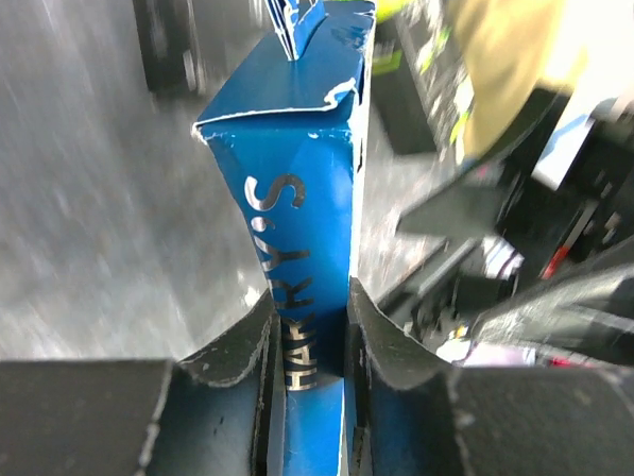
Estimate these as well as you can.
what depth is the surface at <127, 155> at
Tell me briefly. Around 23.3 centimetres.
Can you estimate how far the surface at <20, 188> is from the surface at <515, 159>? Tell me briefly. It comes to 26.2 centimetres.
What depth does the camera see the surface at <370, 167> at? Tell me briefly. Looks like 40.0 centimetres.
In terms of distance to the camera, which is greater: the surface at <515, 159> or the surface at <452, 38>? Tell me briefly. The surface at <452, 38>, I'd say.
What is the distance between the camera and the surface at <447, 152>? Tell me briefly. Somewhere near 40.8 centimetres.
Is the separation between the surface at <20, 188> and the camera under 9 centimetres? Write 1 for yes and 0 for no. 0
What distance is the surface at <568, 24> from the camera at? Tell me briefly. About 41.8 centimetres.
